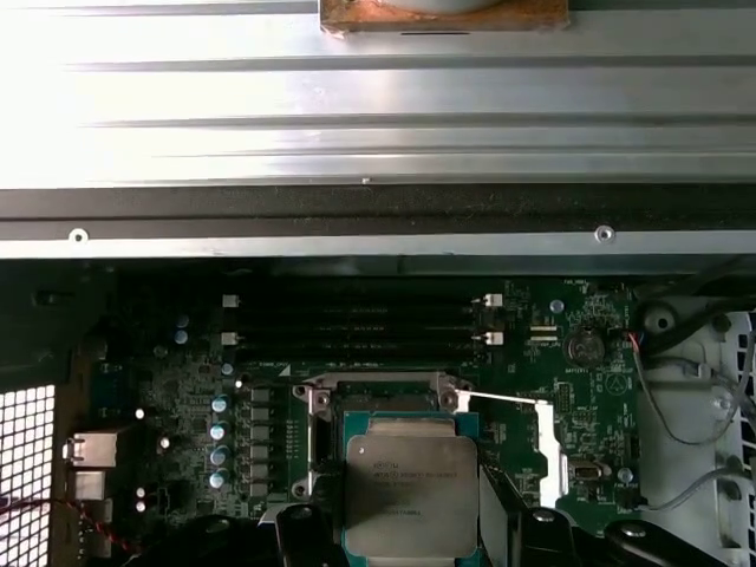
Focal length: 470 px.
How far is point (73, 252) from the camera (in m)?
0.12
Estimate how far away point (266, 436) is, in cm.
25.6
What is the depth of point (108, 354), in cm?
25.0
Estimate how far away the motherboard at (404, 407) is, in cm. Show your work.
Real size ≈ 30.6 cm
Opposite edges: (91, 406), (636, 409)
Size in pixels = √((636 - 91)² + (409 - 406)²) = 545 px
Depth = focal length × real size / size in pixels = 470 × 30.6 / 545 = 26.4 cm
